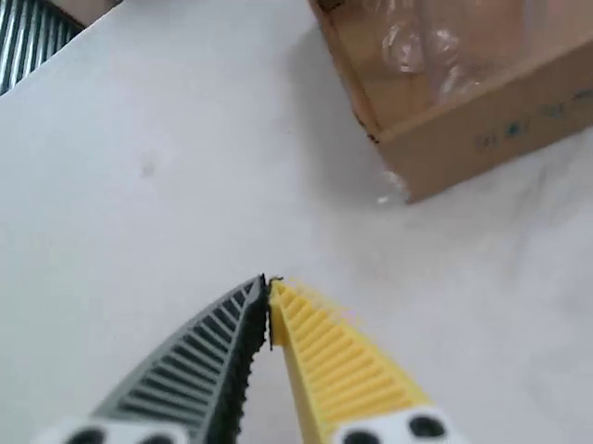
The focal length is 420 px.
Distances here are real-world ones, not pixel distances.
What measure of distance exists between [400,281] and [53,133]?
379 mm

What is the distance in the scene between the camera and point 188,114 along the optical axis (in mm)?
313

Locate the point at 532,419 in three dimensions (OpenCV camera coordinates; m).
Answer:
(0.079, 0.066, 0.140)

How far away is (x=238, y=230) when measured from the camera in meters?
0.240

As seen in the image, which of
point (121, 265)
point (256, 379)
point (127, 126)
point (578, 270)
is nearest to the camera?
point (578, 270)

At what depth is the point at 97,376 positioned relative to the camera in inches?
9.70

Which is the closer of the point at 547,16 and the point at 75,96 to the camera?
the point at 547,16

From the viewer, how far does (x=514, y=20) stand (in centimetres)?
20.5

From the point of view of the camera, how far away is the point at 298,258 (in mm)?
212

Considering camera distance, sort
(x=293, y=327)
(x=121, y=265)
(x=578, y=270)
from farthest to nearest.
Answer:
1. (x=121, y=265)
2. (x=578, y=270)
3. (x=293, y=327)

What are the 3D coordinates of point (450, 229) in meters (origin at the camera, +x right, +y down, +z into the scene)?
(0.066, 0.003, 0.181)

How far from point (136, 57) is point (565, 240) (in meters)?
0.378

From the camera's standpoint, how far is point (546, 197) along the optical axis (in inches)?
6.62

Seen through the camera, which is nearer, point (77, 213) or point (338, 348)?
point (338, 348)

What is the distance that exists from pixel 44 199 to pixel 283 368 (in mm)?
288

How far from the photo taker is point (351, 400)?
0.289 ft

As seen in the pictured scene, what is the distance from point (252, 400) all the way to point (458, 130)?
0.477ft

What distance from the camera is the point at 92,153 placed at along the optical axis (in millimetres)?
356

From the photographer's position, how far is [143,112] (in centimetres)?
34.5

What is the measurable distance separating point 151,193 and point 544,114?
0.785 ft

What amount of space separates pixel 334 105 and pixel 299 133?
26 millimetres

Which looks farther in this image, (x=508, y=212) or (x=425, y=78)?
(x=425, y=78)

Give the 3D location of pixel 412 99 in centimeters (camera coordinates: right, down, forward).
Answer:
(6.0, -6.5, 21.8)
